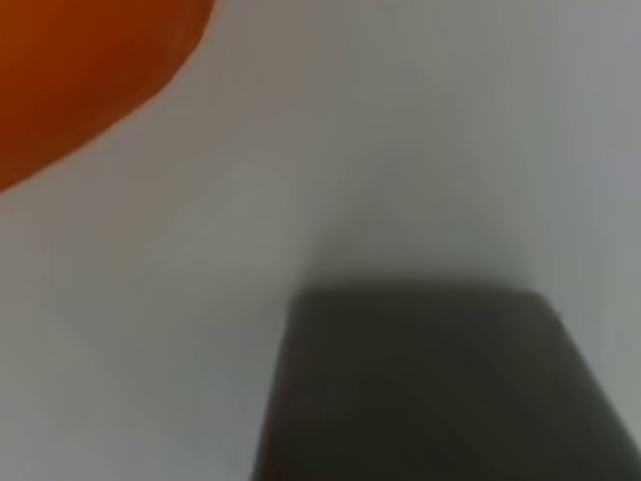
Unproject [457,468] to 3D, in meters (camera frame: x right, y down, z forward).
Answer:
(0.010, 0.017, 0.105)

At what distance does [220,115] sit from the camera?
0.168 meters

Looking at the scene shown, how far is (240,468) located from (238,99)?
0.155 ft

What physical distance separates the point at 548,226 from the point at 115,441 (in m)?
0.061

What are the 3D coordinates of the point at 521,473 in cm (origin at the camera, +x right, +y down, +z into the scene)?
(1.5, 1.8, 10.5)

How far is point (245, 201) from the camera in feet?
0.560

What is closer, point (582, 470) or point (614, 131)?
point (582, 470)

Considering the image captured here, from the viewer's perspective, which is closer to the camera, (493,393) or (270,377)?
(493,393)

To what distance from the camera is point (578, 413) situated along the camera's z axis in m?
0.121

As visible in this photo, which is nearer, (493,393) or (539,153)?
(493,393)

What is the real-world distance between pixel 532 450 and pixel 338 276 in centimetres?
6.5

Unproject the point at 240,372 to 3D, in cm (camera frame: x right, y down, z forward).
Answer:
(-1.0, 1.7, 17.5)

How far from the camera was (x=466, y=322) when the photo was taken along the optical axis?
0.157 metres

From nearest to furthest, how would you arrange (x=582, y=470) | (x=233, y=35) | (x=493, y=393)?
(x=582, y=470) < (x=493, y=393) < (x=233, y=35)

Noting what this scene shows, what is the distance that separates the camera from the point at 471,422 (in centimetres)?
11.7

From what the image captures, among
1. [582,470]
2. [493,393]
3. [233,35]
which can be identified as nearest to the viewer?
[582,470]

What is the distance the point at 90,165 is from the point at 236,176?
1.8cm

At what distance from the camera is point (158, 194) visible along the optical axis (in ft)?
0.560

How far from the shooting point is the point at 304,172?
0.169m

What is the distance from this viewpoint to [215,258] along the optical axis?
172 mm

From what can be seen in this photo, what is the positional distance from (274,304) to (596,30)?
5.2 cm

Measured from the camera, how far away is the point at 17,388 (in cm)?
17.7
